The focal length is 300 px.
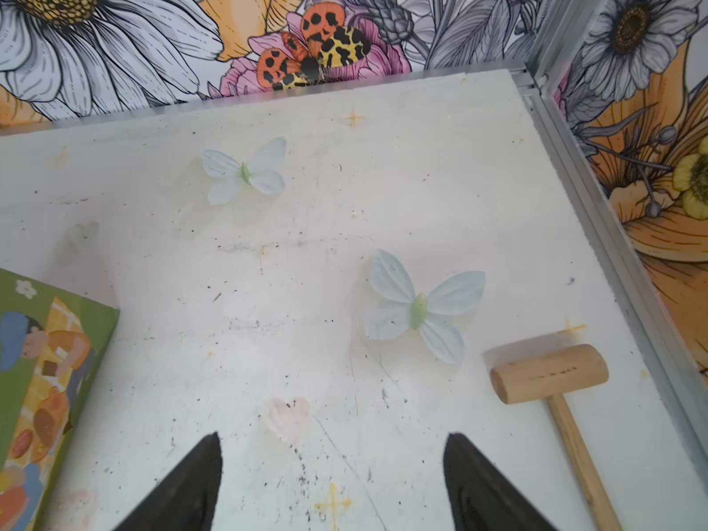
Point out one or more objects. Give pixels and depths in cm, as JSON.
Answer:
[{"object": "wooden mallet", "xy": [548, 379], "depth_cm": 21.8}]

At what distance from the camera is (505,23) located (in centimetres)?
40.4

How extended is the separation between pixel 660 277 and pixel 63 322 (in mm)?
537

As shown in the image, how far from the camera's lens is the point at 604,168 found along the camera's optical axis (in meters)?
0.374

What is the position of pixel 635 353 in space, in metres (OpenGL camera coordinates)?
(0.222, -0.066, -0.250)

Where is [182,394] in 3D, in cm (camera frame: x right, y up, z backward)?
(-14.5, -10.2, -23.7)

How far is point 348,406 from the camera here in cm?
23.3

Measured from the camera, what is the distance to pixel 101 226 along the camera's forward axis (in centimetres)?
31.2

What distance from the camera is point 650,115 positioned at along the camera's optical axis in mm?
322

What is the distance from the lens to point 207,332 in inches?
10.24

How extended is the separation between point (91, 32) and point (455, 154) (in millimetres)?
442

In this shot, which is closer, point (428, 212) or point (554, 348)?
point (554, 348)

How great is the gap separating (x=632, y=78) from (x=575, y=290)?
23.0cm

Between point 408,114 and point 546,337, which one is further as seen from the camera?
point 408,114

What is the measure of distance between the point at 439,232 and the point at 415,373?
131 mm

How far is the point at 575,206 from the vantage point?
31.2cm

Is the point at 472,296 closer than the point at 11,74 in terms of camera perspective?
Yes

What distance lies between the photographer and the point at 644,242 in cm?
33.3
